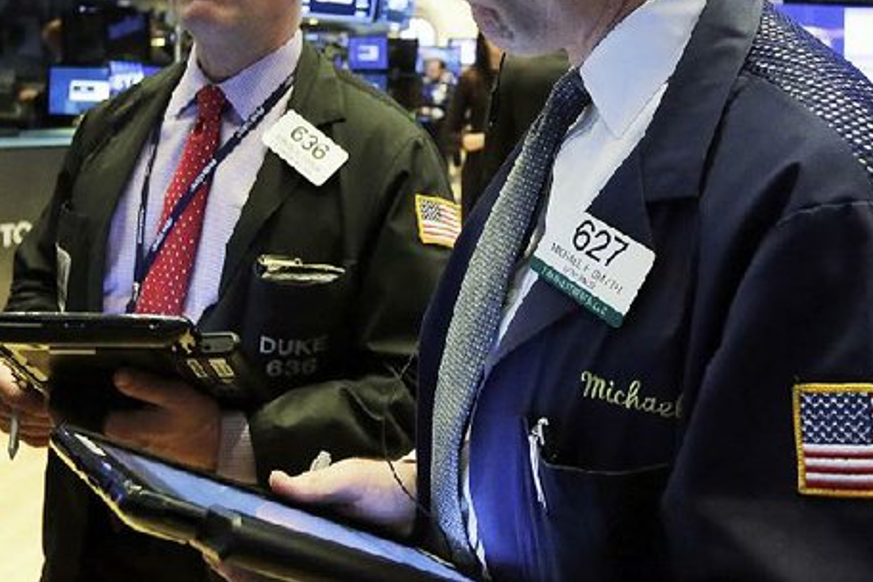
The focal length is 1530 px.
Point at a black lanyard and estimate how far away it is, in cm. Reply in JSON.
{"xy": [188, 190], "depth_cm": 149.5}
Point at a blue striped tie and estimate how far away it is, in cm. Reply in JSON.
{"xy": [491, 303], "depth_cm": 100.1}
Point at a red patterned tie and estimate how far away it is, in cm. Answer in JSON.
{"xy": [192, 217], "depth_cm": 147.7}
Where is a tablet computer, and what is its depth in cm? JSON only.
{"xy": [290, 540], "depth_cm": 85.5}
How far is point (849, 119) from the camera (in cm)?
91.3
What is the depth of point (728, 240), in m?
0.890
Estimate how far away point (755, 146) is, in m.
0.908
